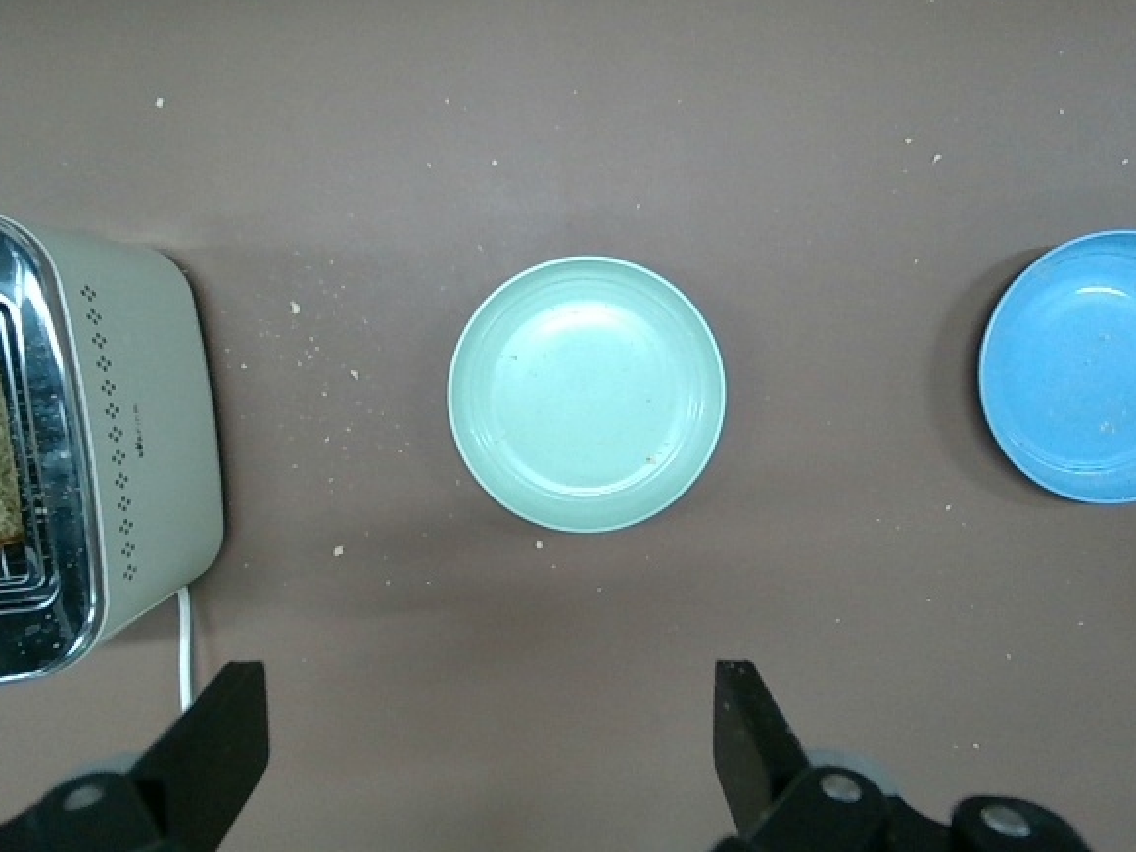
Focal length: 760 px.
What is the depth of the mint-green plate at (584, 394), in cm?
54.4
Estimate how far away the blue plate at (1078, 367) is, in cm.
55.0
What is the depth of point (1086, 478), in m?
0.554
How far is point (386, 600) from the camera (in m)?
0.575
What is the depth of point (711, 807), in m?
0.588
